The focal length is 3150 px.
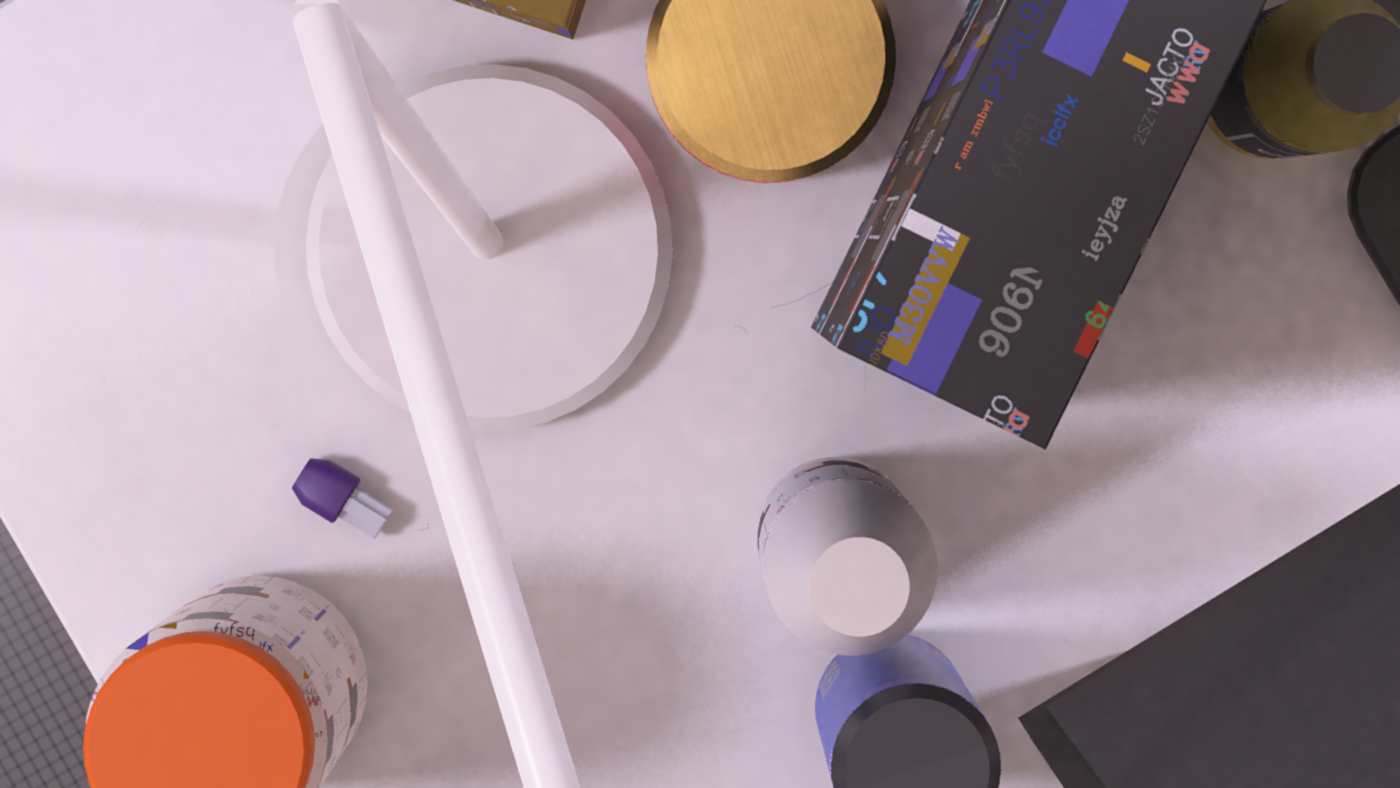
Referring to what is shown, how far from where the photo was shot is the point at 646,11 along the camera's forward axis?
43.19 inches

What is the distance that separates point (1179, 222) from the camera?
1.10m

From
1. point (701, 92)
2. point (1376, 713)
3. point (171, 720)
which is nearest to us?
point (1376, 713)

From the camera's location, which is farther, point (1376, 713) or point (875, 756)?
point (875, 756)

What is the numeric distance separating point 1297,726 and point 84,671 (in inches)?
54.55

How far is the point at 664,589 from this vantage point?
1.11 metres

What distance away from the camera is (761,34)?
3.487 feet

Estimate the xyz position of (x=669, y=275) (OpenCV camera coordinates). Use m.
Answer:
(-0.011, -0.041, 1.089)

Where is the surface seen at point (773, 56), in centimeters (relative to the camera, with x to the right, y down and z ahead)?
(2.5, -11.4, 106.3)

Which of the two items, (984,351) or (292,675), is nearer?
(984,351)

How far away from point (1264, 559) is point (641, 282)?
0.24m

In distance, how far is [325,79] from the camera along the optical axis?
73.4 cm

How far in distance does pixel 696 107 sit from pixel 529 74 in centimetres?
6.2

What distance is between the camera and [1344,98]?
0.95 metres

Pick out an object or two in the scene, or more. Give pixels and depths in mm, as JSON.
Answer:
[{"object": "bottle", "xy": [1312, 80], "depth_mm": 953}, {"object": "plug", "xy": [339, 496], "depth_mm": 1091}]

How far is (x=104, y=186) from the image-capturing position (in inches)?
43.29

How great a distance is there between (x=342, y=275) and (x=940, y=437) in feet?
0.71

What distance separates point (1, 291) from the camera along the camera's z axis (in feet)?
3.61
